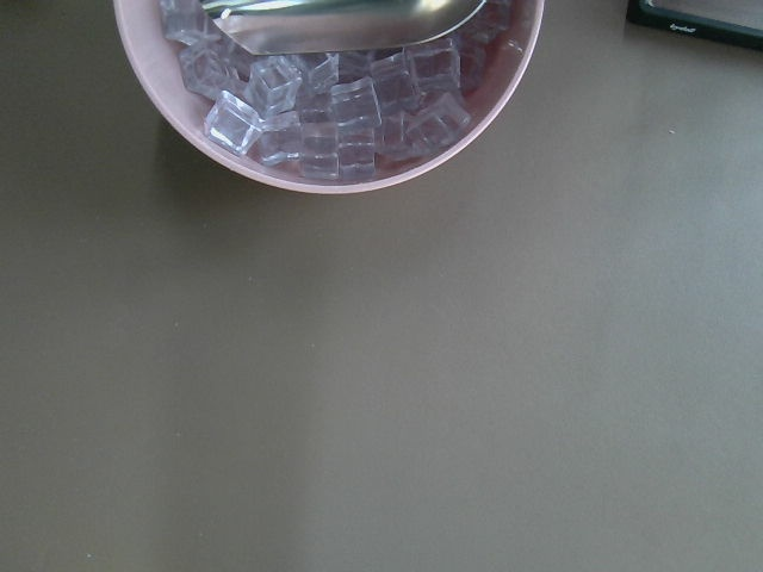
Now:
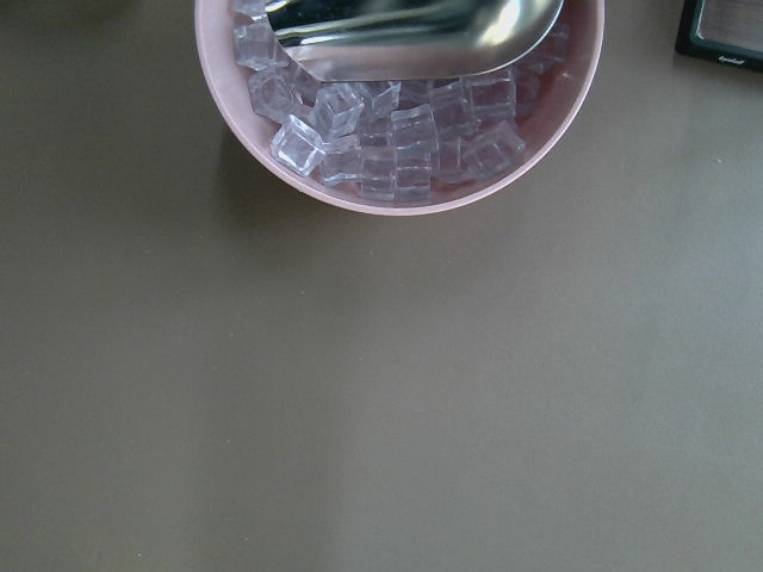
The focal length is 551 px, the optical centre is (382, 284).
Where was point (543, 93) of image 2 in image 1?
[488, 64]
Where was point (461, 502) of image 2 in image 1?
[421, 487]
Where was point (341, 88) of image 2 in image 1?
[277, 62]
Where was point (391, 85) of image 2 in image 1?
[329, 56]
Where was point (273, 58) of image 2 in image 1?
[204, 31]
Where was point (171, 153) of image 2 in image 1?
[105, 136]
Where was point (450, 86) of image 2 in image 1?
[392, 58]
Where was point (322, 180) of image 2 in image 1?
[261, 160]
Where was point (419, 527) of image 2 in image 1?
[378, 514]
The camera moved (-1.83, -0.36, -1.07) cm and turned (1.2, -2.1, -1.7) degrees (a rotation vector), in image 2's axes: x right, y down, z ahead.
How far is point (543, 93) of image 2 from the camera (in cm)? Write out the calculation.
Same point in image 1: (488, 64)
Lens distortion: small
Without the rotation = (488, 64) rotated by (-1.2, 2.1, 1.7) degrees = (514, 79)
Parallax in x = 514 − 543 = -29 px
Pixels from centre = 514 − 382 = 132 px
Depth = (focal length × move right − pixels from centre × move ahead) ÷ parallax = (551 × (-1.83) − 132 × (-1.07)) ÷ (-29) = (-1008.33 − (-141.24)) ÷ (-29) = -867.09 ÷ (-29) = 29.9 cm
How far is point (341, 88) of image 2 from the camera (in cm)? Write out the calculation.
Same point in image 1: (277, 62)
Lens distortion: small
Without the rotation = (277, 62) rotated by (-1.2, 2.1, 1.7) degrees = (305, 74)
Parallax in x = 305 − 341 = -36 px
Pixels from centre = 305 − 382 = -77 px
Depth = (focal length × move right − pixels from centre × move ahead) ÷ parallax = (551 × (-1.83) − (-77) × (-1.07)) ÷ (-36) = (-1008.33 − 82.39) ÷ (-36) = -1090.72 ÷ (-36) = 30.3 cm
